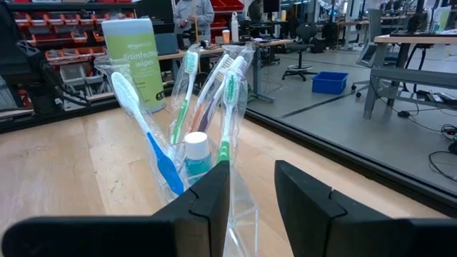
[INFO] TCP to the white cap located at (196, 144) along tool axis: 10.2 centimeters.
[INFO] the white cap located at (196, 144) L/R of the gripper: Left.
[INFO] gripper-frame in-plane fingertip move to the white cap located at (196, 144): Left by 4.1 centimeters; down by 3.3 centimeters.
